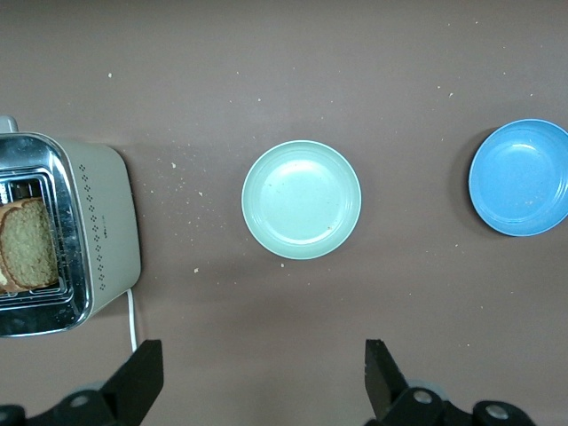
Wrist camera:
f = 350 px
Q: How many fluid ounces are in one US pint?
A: 16 fluid ounces
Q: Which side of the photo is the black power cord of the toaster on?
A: The cord is white rather than black, and it is on the left side.
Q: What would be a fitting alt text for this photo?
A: Seen from above, a toaster holding bread sits to the left of two round plates on a grayish-brown surface, with black gripper fingers at the bottom edge.
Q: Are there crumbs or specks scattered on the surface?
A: Yes, small pale ones
Q: Measure the straight-line distance from the blue plate at (520, 177) to point (149, 232). Tell me briefly.
A: My estimate is 64.8 cm.
